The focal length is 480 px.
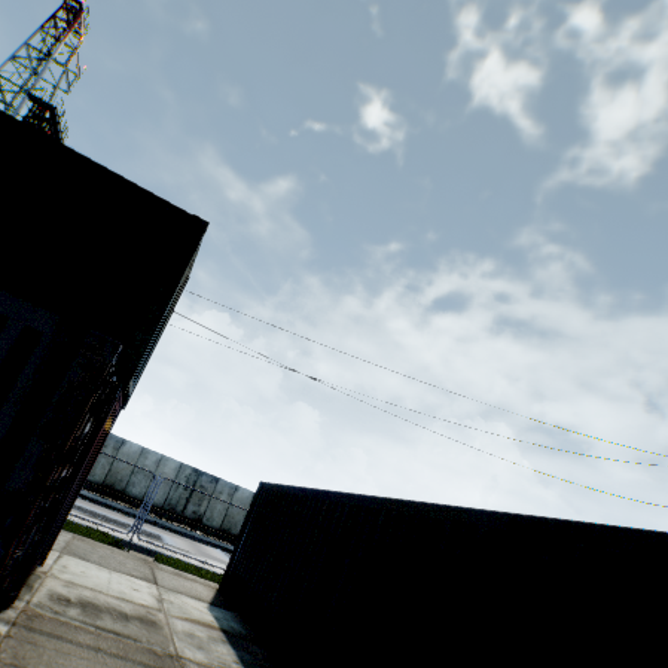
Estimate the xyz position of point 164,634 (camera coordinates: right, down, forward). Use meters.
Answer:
(-2.54, 4.51, 6.41)

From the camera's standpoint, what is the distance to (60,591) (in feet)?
21.0

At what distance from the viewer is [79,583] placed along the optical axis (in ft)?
23.5

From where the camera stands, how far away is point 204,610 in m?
8.78

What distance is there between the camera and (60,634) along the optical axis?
492 centimetres

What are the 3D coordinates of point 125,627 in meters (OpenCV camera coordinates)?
(-2.96, 4.18, 6.05)

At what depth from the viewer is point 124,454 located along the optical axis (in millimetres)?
25933

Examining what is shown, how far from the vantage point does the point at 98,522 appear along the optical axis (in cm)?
1473

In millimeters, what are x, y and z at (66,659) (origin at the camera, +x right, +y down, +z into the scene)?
(-2813, 3435, 4383)

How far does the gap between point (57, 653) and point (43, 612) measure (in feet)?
4.03

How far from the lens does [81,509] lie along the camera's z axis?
17.8 metres

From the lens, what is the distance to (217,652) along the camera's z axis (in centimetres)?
660

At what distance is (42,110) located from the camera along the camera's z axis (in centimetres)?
3796

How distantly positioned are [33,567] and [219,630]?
357 centimetres
